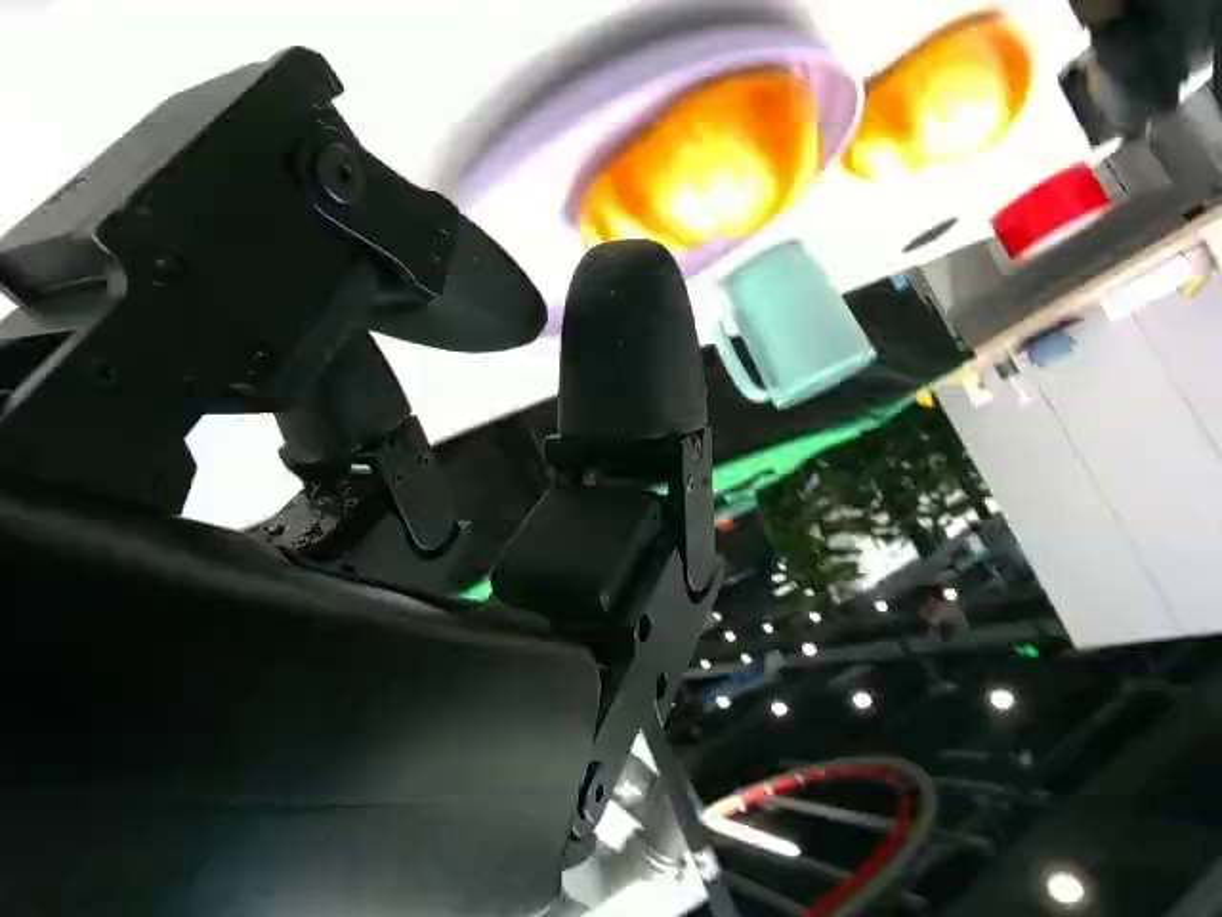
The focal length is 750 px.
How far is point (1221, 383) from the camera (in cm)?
204.3
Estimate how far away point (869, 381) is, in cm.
110.3
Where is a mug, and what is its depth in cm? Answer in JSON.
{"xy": [804, 339], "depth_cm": 49.7}
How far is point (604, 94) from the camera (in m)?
0.219
